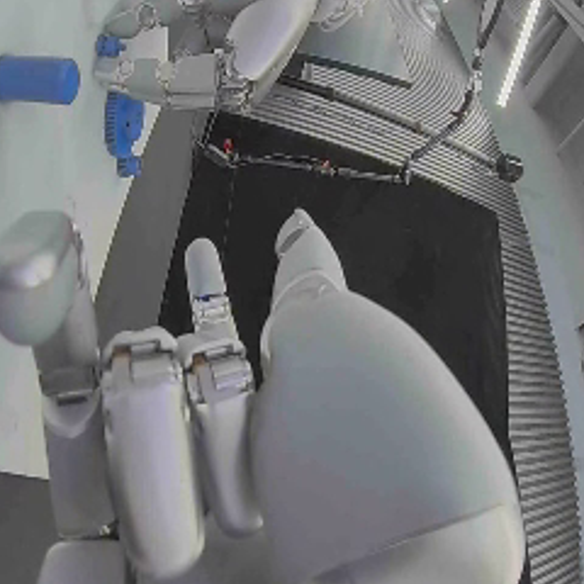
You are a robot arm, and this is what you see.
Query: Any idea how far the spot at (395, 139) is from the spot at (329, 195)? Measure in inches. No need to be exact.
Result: 14 in
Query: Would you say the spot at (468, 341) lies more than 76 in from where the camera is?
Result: no
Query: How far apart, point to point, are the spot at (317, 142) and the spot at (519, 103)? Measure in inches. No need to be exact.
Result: 100 in
